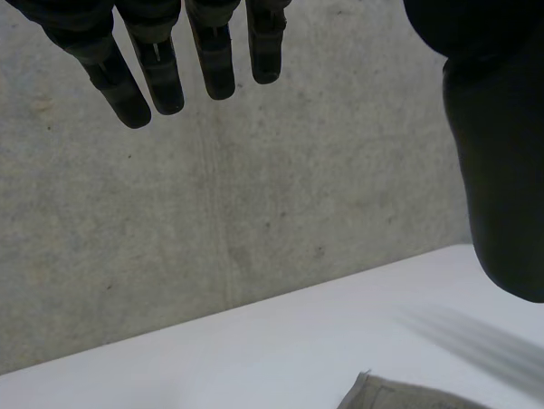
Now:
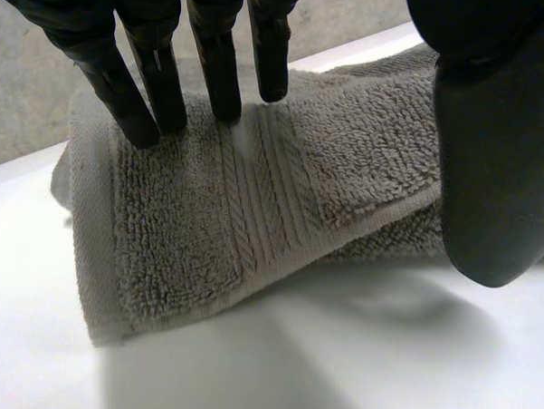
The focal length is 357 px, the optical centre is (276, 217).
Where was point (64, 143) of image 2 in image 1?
[78, 358]
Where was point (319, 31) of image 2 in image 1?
[330, 263]
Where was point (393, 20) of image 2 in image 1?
[400, 254]
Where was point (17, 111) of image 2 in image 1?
[47, 325]
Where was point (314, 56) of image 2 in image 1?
[323, 288]
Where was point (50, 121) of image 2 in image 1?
[72, 334]
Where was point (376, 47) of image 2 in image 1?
[379, 296]
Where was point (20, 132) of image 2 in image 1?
[42, 343]
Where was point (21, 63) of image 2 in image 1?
[64, 286]
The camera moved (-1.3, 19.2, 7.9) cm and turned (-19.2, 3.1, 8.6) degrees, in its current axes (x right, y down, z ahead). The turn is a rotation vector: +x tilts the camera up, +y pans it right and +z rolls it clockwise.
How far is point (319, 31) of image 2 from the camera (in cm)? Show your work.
In image 1: (330, 263)
Lens distortion: small
Without the rotation = (330, 263) rotated by (19.2, -3.1, -8.6) degrees = (308, 135)
Parallax in y = 135 - 31 = 104 px
Pixels from centre = 135 - 217 = -82 px
Depth = (focal length * move down - pixels from centre * move ahead) / parallax = (357 * 19.2 - (-82) * 7.9) / 104 = (6854.4 - (-647.8)) / 104 = 7502.2 / 104 = 72.1 cm
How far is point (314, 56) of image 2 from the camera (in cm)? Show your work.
In image 1: (323, 288)
Lens distortion: small
Without the rotation = (323, 288) rotated by (19.2, -3.1, -8.6) degrees = (304, 161)
Parallax in y = 161 - 56 = 105 px
Pixels from centre = 161 - 217 = -56 px
Depth = (focal length * move down - pixels from centre * move ahead) / parallax = (357 * 19.2 - (-56) * 7.9) / 105 = (6854.4 - (-442.4)) / 105 = 7296.8 / 105 = 69.5 cm
